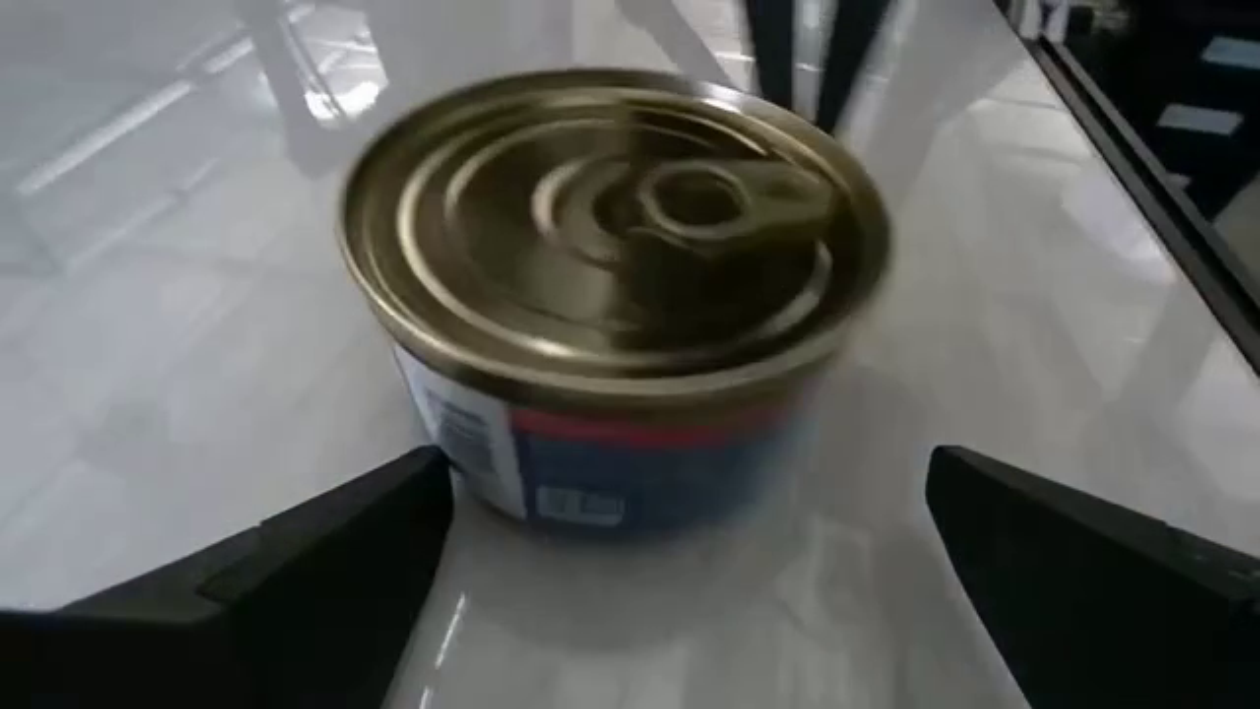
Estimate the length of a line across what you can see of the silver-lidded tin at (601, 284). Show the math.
Physical span ≈ 7.2 cm
Endpoints: (372, 146), (794, 400)
Span in pixels = sqrt((794 - 372)^2 + (400 - 146)^2) = 493 px
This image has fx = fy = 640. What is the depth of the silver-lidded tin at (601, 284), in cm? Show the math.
Depth = focal length * physical span / span in pixels = 640 * 7.2 / 493 = 9.3 cm
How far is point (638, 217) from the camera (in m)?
0.095
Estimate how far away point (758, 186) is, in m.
0.096
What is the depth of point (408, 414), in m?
0.123
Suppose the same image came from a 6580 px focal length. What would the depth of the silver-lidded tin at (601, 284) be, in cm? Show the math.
Depth = focal length * physical span / span in pixels = 6580 * 7.2 / 493 = 96.1 cm
